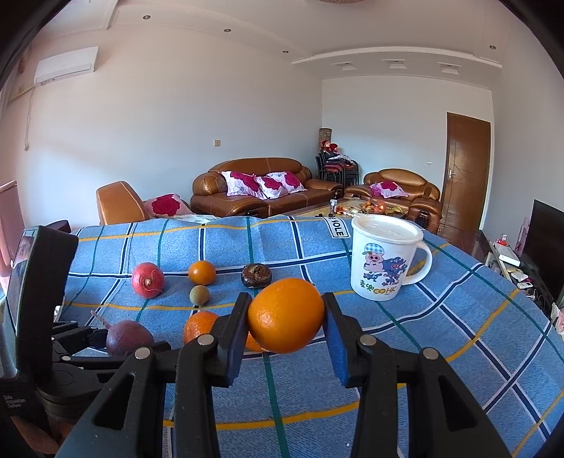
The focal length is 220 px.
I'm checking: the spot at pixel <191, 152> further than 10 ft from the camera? nope
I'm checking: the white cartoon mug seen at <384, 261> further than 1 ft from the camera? nope
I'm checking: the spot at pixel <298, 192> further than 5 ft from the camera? yep
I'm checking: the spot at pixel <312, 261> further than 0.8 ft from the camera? yep
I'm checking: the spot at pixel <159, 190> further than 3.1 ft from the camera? yep
